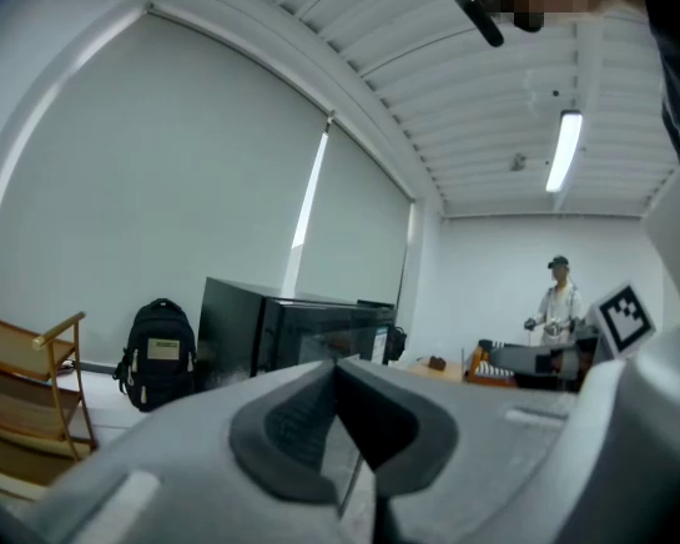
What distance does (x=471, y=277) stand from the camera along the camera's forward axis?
2.873 m

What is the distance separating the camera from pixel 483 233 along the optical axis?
112.32 inches

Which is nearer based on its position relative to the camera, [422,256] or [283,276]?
[283,276]

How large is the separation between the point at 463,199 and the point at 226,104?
3441mm

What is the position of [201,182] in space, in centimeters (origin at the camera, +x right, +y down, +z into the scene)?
(-71.0, -46.6, 77.3)

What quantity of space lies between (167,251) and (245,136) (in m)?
0.798

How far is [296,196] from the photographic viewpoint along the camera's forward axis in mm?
1221

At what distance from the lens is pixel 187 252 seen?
765 millimetres

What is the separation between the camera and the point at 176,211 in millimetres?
704

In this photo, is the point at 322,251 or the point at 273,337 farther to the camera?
the point at 322,251

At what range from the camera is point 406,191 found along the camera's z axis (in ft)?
7.985

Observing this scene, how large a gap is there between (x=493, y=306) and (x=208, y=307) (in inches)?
140.91

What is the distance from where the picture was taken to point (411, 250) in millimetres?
2544

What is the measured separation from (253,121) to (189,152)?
0.472 m

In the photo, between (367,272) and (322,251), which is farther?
(367,272)

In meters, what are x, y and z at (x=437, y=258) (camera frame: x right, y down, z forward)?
(1.678, -0.222, 3.083)

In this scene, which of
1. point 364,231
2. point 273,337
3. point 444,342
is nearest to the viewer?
point 273,337

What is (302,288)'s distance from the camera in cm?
129.9

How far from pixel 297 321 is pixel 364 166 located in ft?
6.373

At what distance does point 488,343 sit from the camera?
2.428m

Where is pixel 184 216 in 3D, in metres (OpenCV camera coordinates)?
(-0.764, -0.276, 0.734)

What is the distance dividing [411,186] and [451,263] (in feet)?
5.200

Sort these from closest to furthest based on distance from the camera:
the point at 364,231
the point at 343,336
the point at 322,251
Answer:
the point at 343,336 → the point at 322,251 → the point at 364,231
